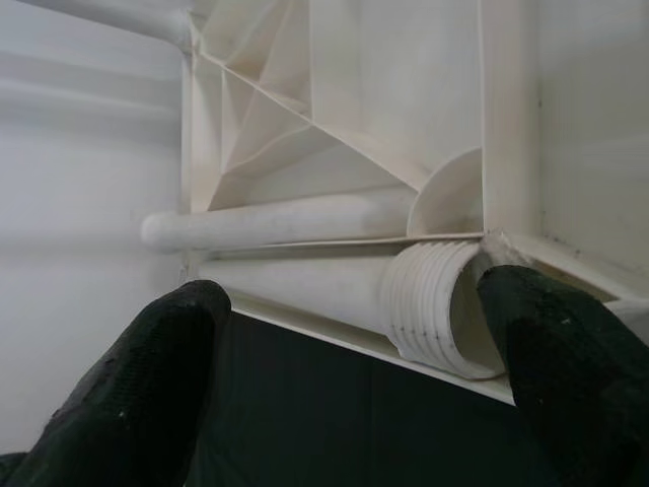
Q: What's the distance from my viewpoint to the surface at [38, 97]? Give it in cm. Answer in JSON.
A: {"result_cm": 48.8}
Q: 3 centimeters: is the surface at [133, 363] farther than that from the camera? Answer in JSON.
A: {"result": true}
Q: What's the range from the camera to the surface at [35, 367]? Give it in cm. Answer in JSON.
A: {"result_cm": 49.6}
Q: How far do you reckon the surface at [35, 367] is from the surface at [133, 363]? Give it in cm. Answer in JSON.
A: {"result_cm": 55.6}
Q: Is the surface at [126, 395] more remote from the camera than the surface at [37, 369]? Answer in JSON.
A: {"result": false}
